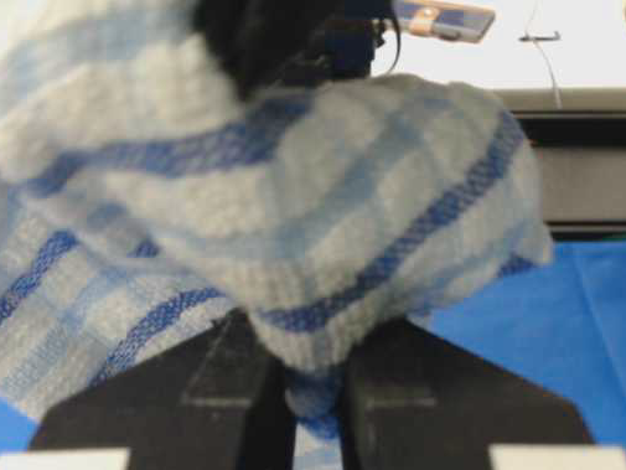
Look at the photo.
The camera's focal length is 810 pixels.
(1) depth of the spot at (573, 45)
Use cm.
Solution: Roughly 95.0 cm from the viewpoint.
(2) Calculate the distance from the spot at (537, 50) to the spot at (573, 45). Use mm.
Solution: Somewhere around 48 mm.
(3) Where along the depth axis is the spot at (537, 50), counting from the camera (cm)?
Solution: About 93.9 cm from the camera.
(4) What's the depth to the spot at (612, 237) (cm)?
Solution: The depth is 57.5 cm.
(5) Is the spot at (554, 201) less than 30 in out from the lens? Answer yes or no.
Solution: yes
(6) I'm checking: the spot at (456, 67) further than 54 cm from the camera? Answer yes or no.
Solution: yes
